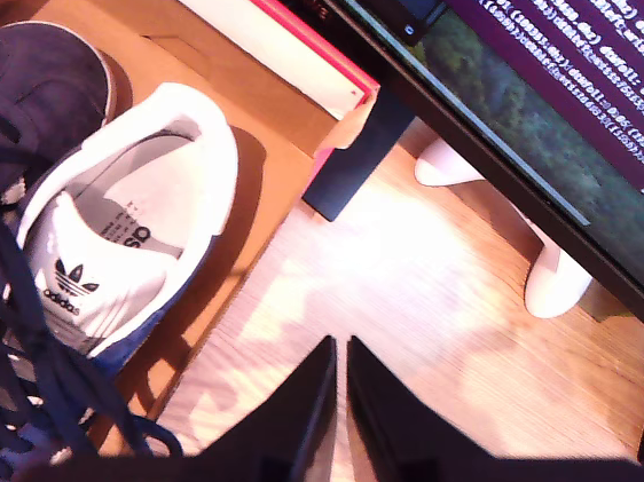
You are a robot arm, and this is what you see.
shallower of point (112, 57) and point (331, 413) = Point (331, 413).
